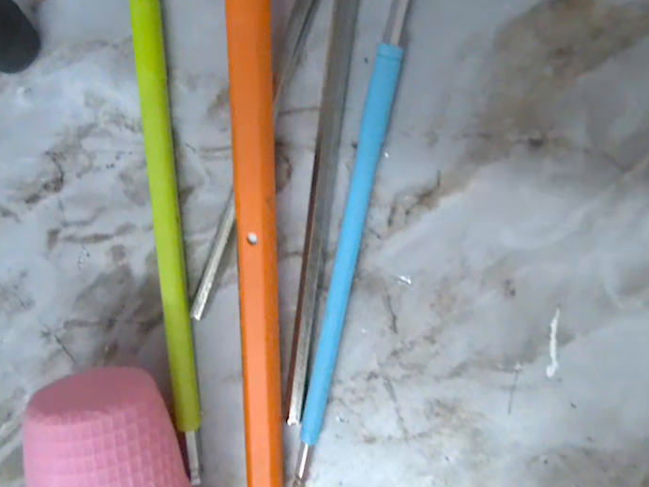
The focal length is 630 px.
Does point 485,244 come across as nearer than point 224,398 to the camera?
Yes

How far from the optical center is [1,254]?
0.209 m

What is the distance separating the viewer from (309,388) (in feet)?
0.611

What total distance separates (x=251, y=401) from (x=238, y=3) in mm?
101

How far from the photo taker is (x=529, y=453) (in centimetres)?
17.8

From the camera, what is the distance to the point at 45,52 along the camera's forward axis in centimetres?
19.5

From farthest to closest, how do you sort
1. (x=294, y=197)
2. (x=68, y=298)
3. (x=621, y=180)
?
(x=68, y=298), (x=294, y=197), (x=621, y=180)

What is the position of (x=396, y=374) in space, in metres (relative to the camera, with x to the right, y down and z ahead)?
(0.021, 0.037, 0.184)

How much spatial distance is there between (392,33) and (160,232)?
83 mm

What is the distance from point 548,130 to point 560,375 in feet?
0.205

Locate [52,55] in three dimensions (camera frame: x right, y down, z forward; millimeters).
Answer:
(-80, -51, 195)

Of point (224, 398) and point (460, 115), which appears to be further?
point (224, 398)

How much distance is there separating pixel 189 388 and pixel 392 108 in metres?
0.099

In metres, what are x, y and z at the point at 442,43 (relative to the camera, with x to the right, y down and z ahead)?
(0.031, -0.048, 0.169)

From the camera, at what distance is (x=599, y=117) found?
0.531ft

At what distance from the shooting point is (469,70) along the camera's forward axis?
168mm

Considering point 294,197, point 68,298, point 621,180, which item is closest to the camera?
point 621,180

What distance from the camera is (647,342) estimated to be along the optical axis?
16.6 centimetres

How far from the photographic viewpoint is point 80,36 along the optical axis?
0.630 ft

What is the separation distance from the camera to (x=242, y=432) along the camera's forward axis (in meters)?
0.199

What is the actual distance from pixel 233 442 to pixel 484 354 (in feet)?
0.274

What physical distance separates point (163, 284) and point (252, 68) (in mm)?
65
